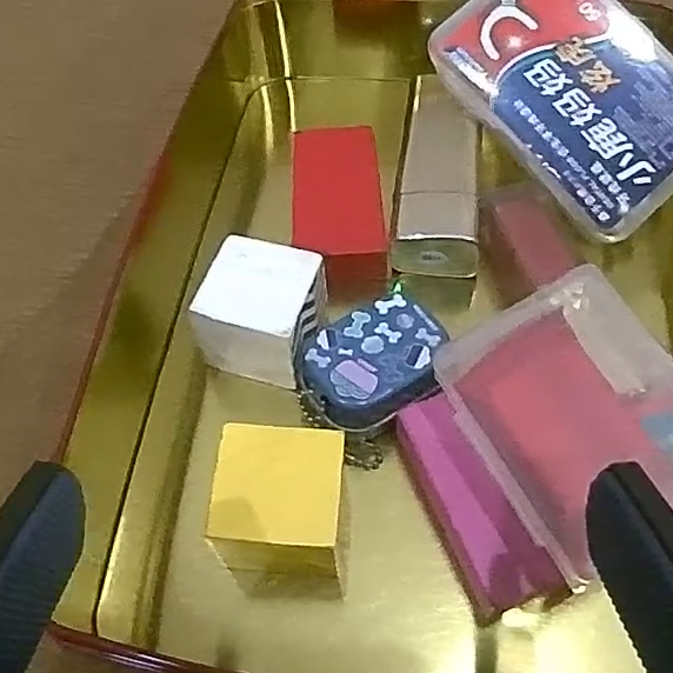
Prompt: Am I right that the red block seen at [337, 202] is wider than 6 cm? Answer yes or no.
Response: No.

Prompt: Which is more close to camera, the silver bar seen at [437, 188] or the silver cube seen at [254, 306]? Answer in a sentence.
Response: Between the silver bar seen at [437, 188] and the silver cube seen at [254, 306], the one closer to the camera is the silver cube.

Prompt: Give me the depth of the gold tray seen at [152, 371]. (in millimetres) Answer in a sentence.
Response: The gold tray seen at [152, 371] sits 209 mm from the camera.

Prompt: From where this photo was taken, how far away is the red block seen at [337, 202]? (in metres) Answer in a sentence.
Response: Measured from the camera, the red block seen at [337, 202] is 0.235 m away.

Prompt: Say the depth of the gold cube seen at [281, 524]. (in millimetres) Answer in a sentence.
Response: In this image, the depth of the gold cube seen at [281, 524] is roughly 159 mm.

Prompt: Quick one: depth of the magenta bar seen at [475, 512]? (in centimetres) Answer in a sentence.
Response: From where the picture was taken, the magenta bar seen at [475, 512] is about 17.4 cm away.

